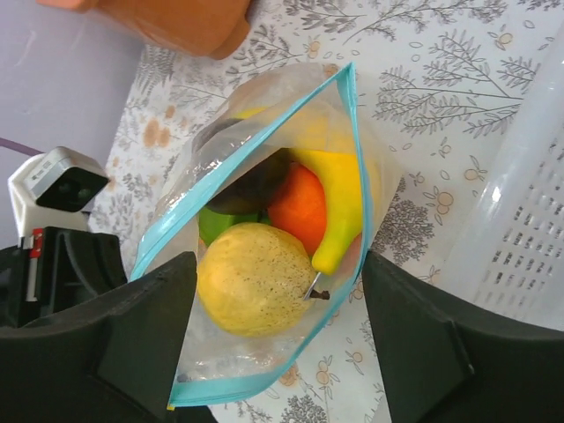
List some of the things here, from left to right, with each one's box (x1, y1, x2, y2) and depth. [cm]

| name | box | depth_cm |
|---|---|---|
| terracotta pot | [37, 0, 250, 59] | 38.3 |
| yellow round fruit | [197, 223, 315, 337] | 18.9 |
| white plastic basket | [439, 26, 564, 330] | 16.2 |

